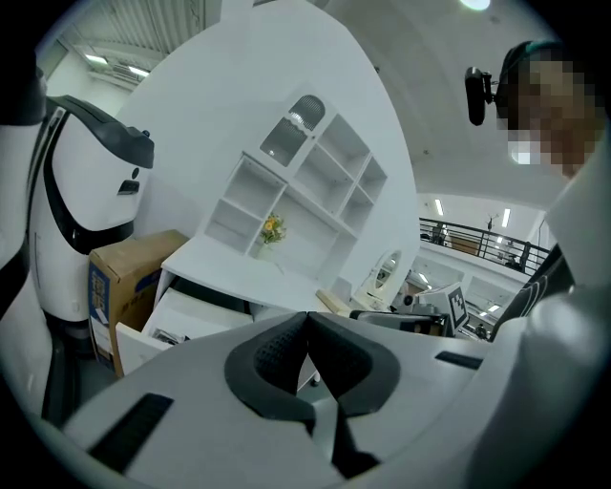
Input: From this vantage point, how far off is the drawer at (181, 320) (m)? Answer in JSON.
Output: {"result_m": 0.36}
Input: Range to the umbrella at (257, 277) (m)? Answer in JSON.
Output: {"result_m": null}
